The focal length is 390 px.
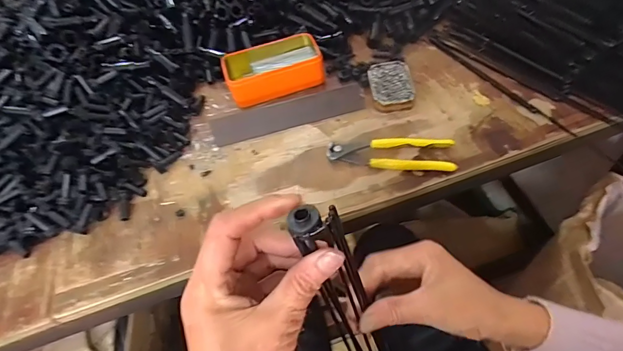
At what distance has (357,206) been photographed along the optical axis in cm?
47.7

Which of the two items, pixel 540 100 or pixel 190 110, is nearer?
pixel 540 100

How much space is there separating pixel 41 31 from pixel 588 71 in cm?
79.1

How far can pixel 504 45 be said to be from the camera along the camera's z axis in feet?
1.87

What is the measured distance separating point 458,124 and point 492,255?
2.322ft

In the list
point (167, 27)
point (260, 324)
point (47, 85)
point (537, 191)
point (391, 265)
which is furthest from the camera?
point (537, 191)

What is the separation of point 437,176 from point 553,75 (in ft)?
0.78

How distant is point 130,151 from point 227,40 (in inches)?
9.41

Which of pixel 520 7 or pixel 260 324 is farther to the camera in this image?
pixel 520 7

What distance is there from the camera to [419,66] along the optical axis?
1.987 feet

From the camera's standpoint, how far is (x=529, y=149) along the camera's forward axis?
473 millimetres

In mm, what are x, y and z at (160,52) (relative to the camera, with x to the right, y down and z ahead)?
(-235, -195, 636)

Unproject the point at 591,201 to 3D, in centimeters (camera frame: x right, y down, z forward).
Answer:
(45.5, 4.3, 58.3)

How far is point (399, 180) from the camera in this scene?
484 mm

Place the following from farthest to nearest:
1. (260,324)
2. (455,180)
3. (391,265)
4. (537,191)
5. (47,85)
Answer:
(537,191), (47,85), (455,180), (391,265), (260,324)

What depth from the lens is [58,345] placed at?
2.910ft

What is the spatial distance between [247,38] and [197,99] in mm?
128

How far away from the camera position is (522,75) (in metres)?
0.54

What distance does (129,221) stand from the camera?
0.51 m

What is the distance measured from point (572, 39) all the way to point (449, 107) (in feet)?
0.65

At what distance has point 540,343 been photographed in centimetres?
28.9

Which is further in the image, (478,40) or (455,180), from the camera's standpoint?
(478,40)

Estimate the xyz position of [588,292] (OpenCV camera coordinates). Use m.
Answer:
(0.394, 0.167, 0.514)
